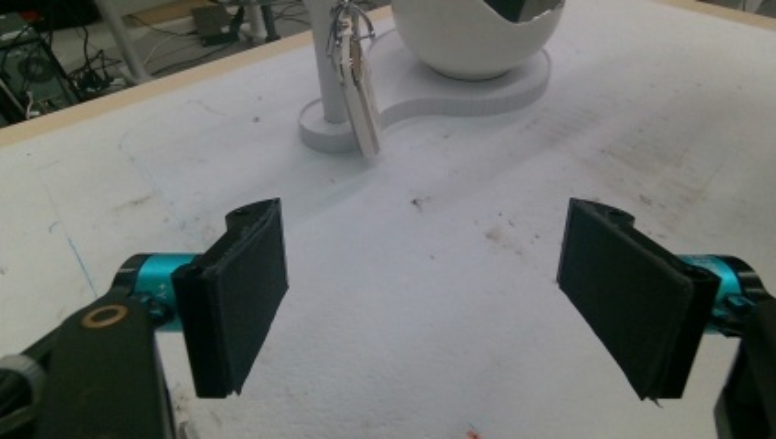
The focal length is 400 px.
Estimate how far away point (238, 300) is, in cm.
7.6
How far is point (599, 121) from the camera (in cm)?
31.2
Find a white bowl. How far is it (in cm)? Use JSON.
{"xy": [473, 44], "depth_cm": 28.4}
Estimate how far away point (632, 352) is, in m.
0.080
